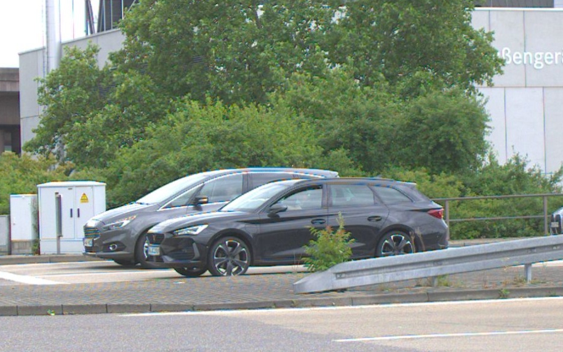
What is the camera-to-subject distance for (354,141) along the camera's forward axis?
5375 cm

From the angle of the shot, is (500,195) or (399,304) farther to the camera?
(500,195)

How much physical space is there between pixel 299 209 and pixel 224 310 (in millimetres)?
7034

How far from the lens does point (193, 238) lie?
30.6 meters

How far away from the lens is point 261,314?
23.5 meters

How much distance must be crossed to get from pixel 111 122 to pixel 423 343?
60408mm

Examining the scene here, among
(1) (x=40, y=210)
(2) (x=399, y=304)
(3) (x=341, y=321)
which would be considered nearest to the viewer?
(3) (x=341, y=321)

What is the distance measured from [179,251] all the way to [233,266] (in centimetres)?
92

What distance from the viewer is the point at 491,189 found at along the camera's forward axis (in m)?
53.1

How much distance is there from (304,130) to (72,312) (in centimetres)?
2908

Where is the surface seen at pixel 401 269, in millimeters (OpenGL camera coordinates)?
(1451, -1116, -25527)

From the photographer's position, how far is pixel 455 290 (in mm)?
25706

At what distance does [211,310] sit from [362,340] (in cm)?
440

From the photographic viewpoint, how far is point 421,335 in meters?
20.2

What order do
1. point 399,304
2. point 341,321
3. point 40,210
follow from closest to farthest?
point 341,321, point 399,304, point 40,210

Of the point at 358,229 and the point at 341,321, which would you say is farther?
the point at 358,229

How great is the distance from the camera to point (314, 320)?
73.3 ft

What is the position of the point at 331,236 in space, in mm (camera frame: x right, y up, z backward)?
(603, -723, -25333)

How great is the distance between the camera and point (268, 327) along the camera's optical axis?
21.0m

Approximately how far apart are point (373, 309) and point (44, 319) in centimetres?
385

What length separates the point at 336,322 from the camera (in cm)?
2190

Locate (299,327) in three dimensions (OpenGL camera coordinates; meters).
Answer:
(0.18, -1.52, -21.34)
